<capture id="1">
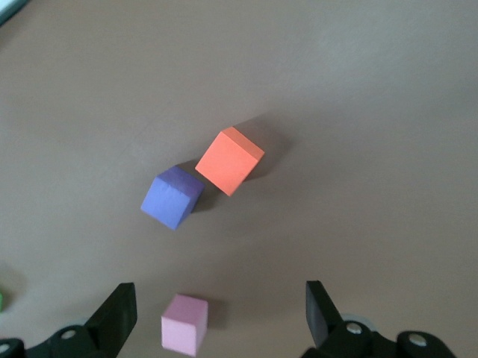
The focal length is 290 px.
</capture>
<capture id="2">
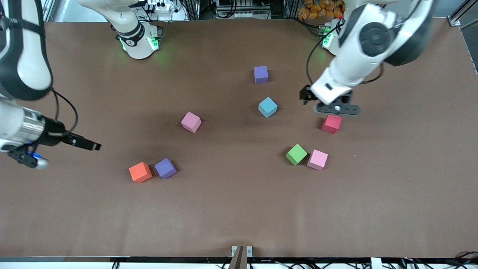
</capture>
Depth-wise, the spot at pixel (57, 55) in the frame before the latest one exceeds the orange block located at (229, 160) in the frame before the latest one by 8 cm.
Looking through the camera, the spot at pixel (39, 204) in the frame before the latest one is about 54 cm away.
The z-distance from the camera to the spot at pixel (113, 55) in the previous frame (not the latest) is 42 cm.
